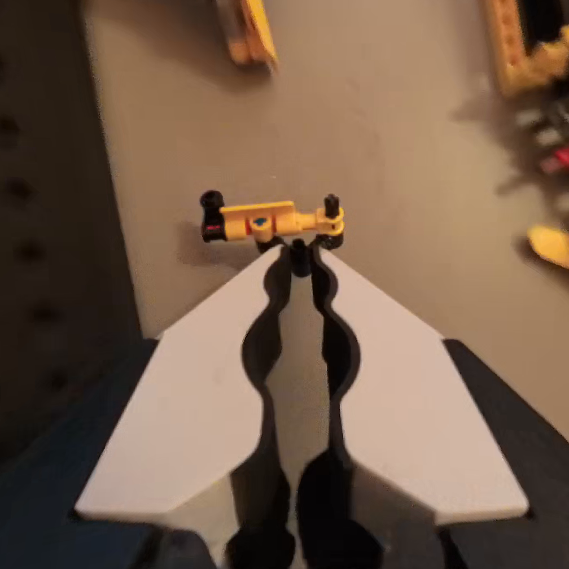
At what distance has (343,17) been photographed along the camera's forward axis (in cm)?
18.3

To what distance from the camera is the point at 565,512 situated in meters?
0.060

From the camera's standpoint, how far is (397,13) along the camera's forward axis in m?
0.184

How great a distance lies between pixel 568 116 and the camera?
0.542 feet

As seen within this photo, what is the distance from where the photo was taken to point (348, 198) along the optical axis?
0.183 m

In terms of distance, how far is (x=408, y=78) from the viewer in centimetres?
18.4

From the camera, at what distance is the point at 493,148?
7.29 inches

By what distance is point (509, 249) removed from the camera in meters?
0.185

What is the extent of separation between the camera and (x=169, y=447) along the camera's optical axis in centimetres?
7.3

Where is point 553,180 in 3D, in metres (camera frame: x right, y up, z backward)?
(0.113, 0.043, -0.186)
